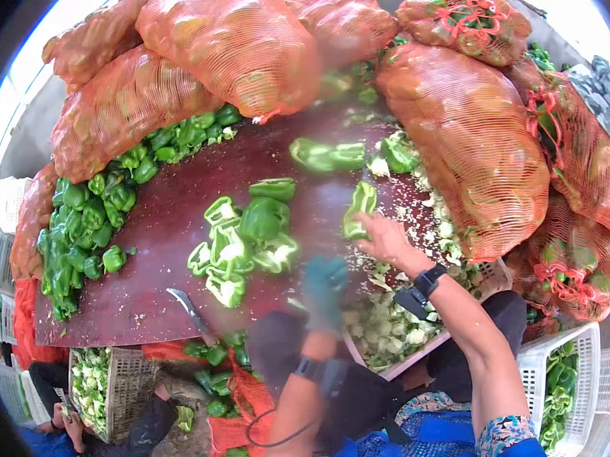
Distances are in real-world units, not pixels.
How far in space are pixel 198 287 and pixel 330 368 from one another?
37.4cm

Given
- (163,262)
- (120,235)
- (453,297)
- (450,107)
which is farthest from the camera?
(120,235)

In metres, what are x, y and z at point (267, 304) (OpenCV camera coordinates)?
(-0.084, 0.165, 0.490)

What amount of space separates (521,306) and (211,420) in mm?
1059

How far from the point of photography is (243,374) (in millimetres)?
626

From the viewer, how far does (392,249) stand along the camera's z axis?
393mm

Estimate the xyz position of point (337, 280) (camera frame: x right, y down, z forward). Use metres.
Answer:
(0.064, 0.102, 0.452)

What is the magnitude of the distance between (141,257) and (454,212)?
846 mm

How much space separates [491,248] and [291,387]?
45.7cm

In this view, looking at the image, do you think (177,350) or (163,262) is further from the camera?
(177,350)

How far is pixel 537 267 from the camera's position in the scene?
0.406m

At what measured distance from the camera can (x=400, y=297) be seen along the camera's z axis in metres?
0.365

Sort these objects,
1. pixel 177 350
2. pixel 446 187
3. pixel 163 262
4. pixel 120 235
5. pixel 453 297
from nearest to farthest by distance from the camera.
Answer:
1. pixel 453 297
2. pixel 446 187
3. pixel 163 262
4. pixel 120 235
5. pixel 177 350

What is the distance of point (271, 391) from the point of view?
13.87 inches

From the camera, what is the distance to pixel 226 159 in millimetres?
682

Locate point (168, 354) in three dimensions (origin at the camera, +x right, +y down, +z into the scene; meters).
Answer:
(-0.548, 0.482, 0.710)

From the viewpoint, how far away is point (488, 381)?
17.9cm

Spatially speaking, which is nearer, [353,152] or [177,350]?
[353,152]

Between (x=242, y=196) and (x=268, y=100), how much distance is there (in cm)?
32.7

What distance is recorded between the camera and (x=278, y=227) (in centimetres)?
51.0

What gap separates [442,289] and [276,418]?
1.129 ft

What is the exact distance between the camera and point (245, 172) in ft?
2.136

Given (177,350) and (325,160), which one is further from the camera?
(177,350)
